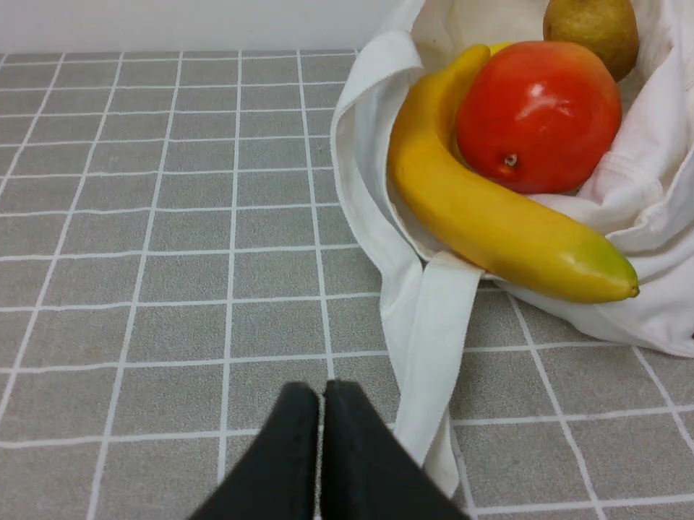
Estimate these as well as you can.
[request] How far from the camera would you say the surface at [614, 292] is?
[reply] 25.5 centimeters.
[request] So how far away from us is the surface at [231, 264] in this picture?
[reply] 34.7 centimeters.
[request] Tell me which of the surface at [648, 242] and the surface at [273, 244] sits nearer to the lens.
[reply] The surface at [648, 242].
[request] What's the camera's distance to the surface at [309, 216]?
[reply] 38.1 centimeters.
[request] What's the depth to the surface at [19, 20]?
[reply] 50.9 centimeters.
